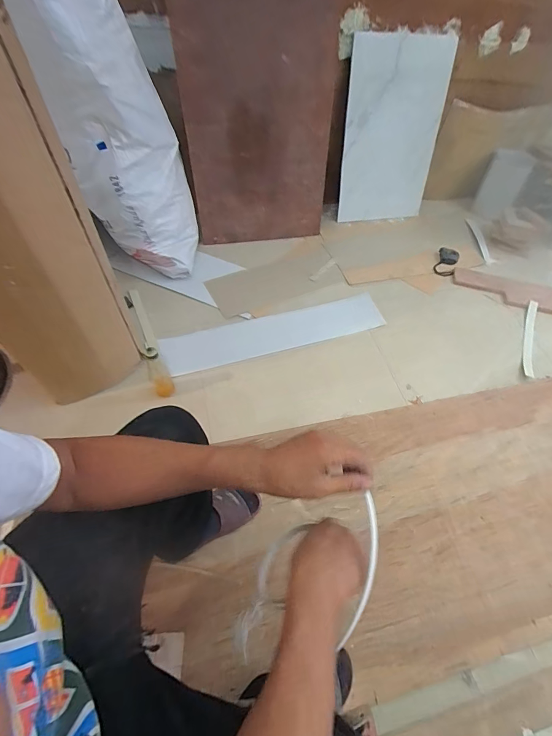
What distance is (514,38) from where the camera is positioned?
127.1 centimetres

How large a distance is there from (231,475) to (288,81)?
1257mm

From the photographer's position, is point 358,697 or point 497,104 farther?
point 497,104

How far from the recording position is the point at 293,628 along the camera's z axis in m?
0.322

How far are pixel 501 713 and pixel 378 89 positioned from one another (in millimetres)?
1810

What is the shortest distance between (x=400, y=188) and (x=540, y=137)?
0.567 metres

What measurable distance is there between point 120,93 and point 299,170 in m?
0.624

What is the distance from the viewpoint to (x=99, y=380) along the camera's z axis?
0.991m

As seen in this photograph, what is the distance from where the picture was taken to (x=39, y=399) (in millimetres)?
1004

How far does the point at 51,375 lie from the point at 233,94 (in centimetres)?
98.2

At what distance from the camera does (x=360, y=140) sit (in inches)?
55.21

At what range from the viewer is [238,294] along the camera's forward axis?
1344 millimetres

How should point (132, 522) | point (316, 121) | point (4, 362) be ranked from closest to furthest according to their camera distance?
1. point (132, 522)
2. point (4, 362)
3. point (316, 121)

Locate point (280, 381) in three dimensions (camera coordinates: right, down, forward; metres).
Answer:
(0.018, 0.042, 1.091)

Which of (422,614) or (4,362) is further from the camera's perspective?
(4,362)

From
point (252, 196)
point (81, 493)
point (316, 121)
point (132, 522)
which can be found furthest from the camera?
point (252, 196)

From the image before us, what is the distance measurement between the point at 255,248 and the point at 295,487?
1243 millimetres

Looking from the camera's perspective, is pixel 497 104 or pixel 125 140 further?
pixel 497 104

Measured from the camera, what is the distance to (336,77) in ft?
4.022

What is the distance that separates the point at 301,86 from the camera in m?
1.162

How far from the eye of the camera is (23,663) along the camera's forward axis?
11.56 inches

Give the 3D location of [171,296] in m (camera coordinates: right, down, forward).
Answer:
(-0.372, -0.255, 1.328)

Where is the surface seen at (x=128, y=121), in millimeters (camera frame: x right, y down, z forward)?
(-399, -675, 1024)
